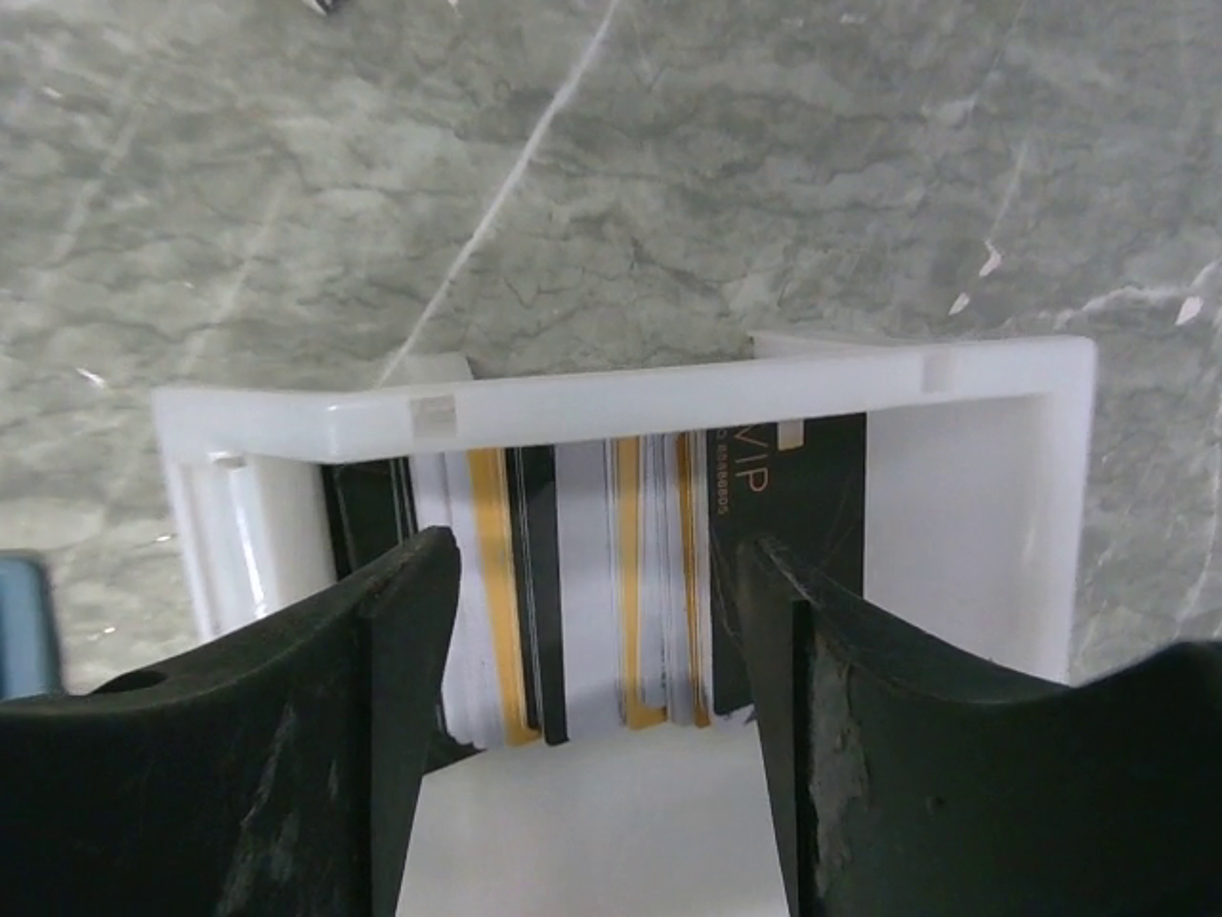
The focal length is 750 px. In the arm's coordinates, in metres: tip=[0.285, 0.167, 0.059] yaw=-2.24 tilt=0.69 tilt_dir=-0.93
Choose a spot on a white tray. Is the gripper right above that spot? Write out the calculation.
White tray: at (631, 404)
Going straight down, the gripper lands at: (580, 489)
Error right in the image: about 0.000 m
Error up in the image: about 0.029 m
Image right, in the arm's axes = (cos(yaw), sin(yaw)) = (cos(-2.24), sin(-2.24)) = (-0.620, -0.784)
Image up, in the arm's axes = (-sin(yaw), cos(yaw)) = (0.784, -0.620)
Move = error right * image right + error up * image up = 0.000 * (-0.620, -0.784) + 0.029 * (0.784, -0.620) = (0.023, -0.018) m
Goal = tip + move = (0.285, 0.167) + (0.023, -0.018) = (0.308, 0.149) m
Distance to move = sqrt(0.023^2 + (-0.018)^2) = 0.029 m
Lined up (within 0.02 m)? 0.029 >= 0.02, so no
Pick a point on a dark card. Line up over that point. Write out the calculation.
Dark card: at (755, 478)
Going straight down, the gripper lands at: (580, 489)
Error right in the image: about 0.046 m
Error up in the image: about 0.000 m
Image right, in the arm's axes = (cos(yaw), sin(yaw)) = (cos(-2.24), sin(-2.24)) = (-0.620, -0.784)
Image up, in the arm's axes = (-sin(yaw), cos(yaw)) = (0.784, -0.620)
Move = error right * image right + error up * image up = 0.046 * (-0.620, -0.784) + 0.000 * (0.784, -0.620) = (-0.029, -0.036) m
Goal = tip + move = (0.285, 0.167) + (-0.029, -0.036) = (0.256, 0.131) m
Distance to move = sqrt((-0.029)^2 + (-0.036)^2) = 0.046 m
Lined up to begin with (within 0.02 m)? 0.046 >= 0.02, so no
